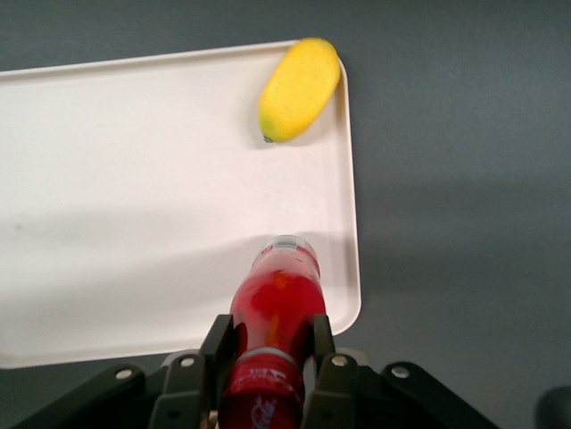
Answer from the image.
**Question:** Find the depth of the point at x=333, y=239. [meters]
**Answer:** 0.326

**Question:** Locate a beige tray and estimate the distance from the camera (meters).
**Answer:** x=135, y=223, 0.316 m

**Question:** Let me check the distance from the point at x=45, y=117 to the point at x=415, y=389. [meters]
**Answer:** 0.342

**Question:** Please tell me the depth of the coke bottle as seen from the camera. [meters]
**Answer:** 0.146

